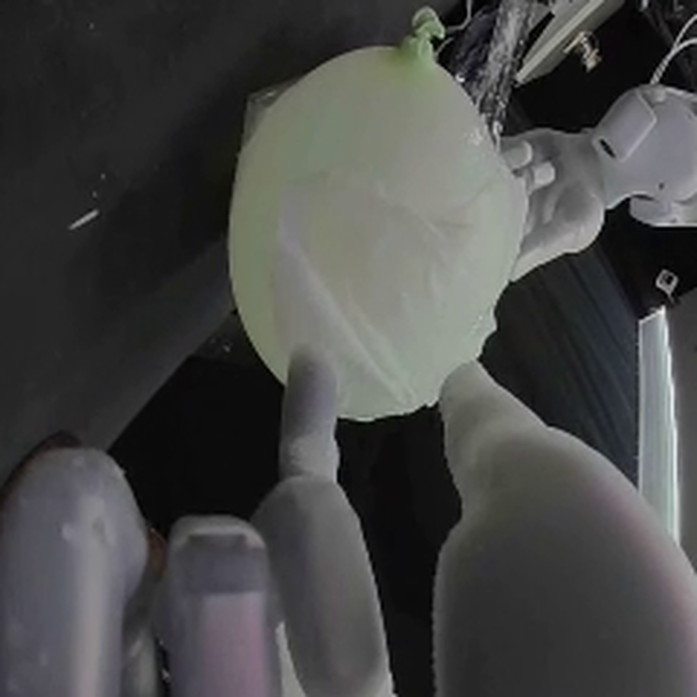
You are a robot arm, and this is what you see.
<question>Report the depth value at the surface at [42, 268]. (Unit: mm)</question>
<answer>approx. 134 mm</answer>
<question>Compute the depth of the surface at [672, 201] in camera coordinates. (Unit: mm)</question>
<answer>approx. 294 mm</answer>
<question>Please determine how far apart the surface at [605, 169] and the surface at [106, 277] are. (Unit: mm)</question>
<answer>approx. 391 mm</answer>
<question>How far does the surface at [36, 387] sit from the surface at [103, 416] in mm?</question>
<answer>approx. 118 mm</answer>
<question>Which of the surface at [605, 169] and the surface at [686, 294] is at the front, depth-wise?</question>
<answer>the surface at [605, 169]</answer>
